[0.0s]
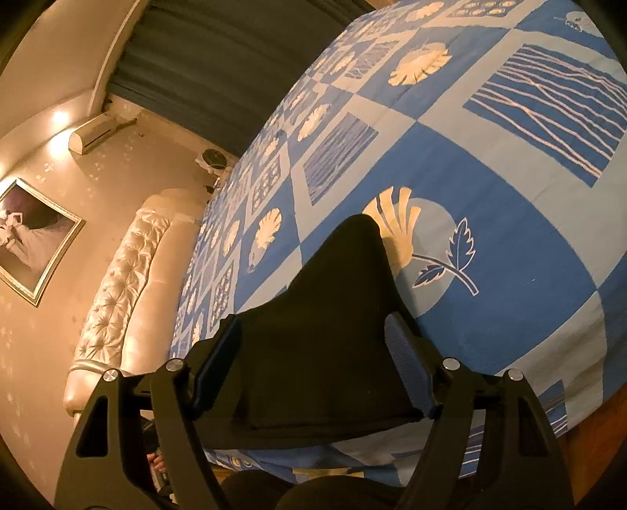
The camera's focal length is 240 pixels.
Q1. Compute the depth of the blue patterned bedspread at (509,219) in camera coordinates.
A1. That's 0.12 metres.

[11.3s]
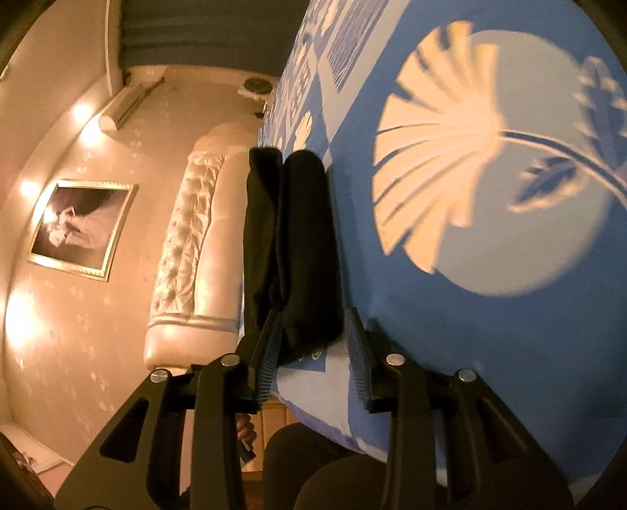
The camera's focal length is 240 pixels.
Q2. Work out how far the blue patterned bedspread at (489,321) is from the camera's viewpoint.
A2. About 0.06 metres from the camera.

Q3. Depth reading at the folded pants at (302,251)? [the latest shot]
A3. Estimated at 0.17 metres.

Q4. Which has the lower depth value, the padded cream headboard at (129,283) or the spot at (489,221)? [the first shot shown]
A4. It's the spot at (489,221).

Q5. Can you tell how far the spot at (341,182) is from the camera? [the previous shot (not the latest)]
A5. Around 0.31 metres.

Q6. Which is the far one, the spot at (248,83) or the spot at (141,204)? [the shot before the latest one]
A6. Farther: the spot at (248,83)

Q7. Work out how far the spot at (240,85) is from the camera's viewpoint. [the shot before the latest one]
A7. Its depth is about 2.25 metres.

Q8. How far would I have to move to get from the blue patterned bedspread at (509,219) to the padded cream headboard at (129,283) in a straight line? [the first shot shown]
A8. About 1.65 metres apart.

